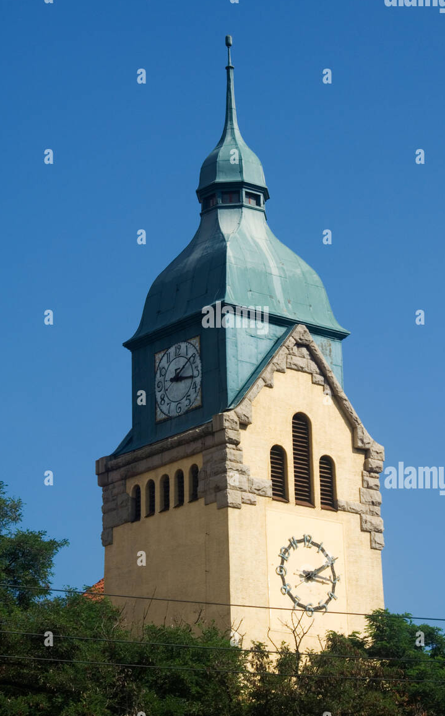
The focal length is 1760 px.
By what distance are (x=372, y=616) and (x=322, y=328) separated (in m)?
12.8

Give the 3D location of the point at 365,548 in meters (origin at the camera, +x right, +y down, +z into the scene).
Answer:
(5.45, 7.28, 67.14)

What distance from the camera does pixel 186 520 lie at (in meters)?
64.4

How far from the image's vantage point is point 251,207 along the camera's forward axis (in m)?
71.8

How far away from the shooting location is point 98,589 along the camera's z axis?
73.9 m

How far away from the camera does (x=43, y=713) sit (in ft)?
170

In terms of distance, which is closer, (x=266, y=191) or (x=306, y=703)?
(x=306, y=703)

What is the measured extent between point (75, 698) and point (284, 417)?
17.4 m

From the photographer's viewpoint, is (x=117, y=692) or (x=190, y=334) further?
(x=190, y=334)

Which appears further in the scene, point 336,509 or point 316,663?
point 336,509

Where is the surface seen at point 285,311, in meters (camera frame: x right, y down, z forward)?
(2.47, -1.80, 68.79)

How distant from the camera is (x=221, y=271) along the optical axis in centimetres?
6767

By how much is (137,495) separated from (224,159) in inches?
578

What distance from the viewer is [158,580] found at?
213 feet

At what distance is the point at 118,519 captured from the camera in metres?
68.3

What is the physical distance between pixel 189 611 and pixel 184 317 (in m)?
11.7

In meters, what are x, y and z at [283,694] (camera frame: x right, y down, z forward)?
(1.86, 10.25, 53.62)

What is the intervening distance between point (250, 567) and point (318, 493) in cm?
537

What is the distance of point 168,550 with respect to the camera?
6494 centimetres

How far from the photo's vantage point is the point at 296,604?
6317 cm

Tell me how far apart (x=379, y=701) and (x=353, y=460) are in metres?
15.3
